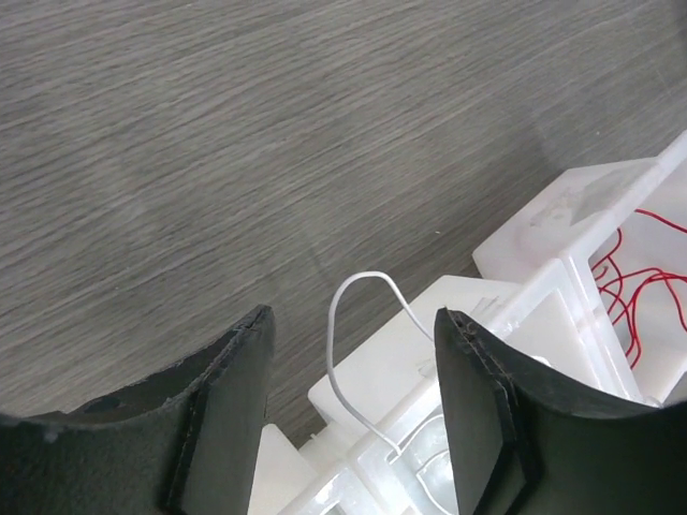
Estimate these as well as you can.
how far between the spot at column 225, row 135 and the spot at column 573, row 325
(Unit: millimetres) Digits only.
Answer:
175
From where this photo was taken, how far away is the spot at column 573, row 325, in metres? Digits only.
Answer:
0.199
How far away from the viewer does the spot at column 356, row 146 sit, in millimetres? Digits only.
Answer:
236
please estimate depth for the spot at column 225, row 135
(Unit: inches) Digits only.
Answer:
8.2
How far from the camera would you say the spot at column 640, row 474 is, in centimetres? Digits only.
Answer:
4.6
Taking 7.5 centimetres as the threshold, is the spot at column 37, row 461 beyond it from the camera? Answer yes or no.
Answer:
No.
